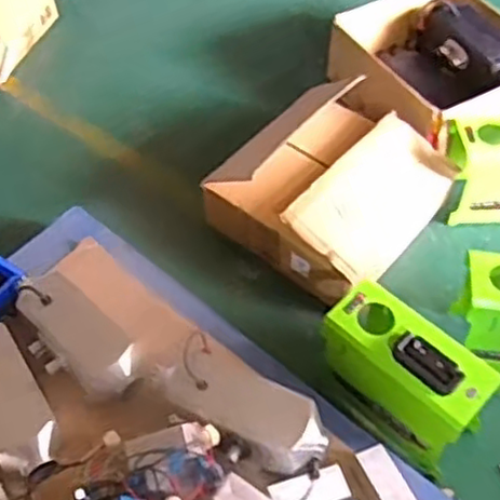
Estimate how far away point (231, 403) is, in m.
1.30
